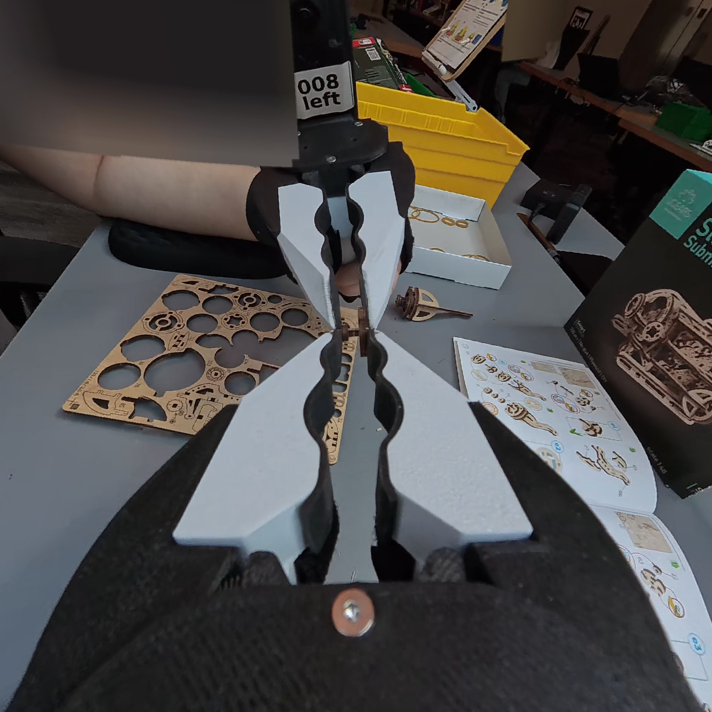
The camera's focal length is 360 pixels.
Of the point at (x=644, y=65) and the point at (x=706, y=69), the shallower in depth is the point at (x=706, y=69).
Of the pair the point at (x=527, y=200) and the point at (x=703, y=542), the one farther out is the point at (x=527, y=200).
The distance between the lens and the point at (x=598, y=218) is 7.0 feet.
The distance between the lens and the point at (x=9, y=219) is 5.0 feet.
